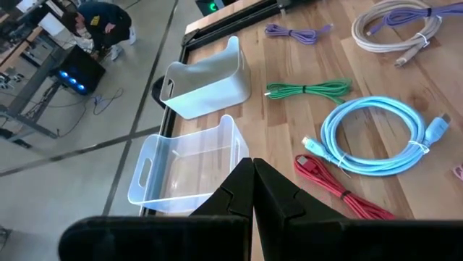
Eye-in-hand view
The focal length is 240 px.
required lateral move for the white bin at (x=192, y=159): left
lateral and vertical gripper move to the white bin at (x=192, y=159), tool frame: left: 3.8 inches, down: 6.5 inches
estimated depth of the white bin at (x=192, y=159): 19.2 inches
